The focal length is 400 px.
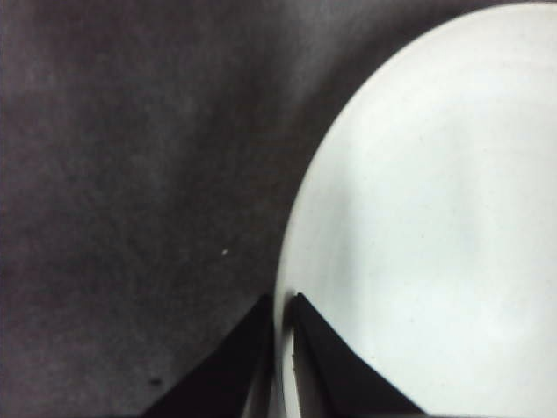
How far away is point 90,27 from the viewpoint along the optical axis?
0.422ft

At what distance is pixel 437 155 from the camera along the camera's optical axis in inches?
5.65

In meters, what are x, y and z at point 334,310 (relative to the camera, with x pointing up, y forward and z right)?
(-0.034, 0.133, 0.019)

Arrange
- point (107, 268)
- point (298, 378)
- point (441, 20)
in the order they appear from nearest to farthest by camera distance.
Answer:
point (298, 378)
point (107, 268)
point (441, 20)

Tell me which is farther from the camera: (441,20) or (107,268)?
(441,20)

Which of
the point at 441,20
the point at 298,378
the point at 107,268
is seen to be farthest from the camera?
the point at 441,20

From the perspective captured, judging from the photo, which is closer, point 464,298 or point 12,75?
point 12,75

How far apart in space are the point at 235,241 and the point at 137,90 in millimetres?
59

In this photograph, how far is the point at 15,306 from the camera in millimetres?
124

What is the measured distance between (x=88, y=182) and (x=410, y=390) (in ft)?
0.425

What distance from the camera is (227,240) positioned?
0.135 m

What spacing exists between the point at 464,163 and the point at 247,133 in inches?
3.14

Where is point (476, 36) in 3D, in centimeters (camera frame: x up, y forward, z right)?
(5.8, 13.4, 6.7)

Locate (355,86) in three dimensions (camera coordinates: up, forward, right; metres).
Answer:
(0.044, 0.143, 0.028)

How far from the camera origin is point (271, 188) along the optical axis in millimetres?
138

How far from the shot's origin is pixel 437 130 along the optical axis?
14.2 cm

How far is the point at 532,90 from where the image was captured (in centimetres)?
14.7

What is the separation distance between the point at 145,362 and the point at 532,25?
0.173 metres

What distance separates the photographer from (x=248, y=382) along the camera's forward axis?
3.08 inches

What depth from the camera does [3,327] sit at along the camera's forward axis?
0.405 ft

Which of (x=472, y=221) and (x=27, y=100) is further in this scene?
(x=472, y=221)

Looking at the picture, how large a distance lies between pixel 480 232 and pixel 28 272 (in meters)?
0.154

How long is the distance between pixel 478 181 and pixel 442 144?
0.020 metres
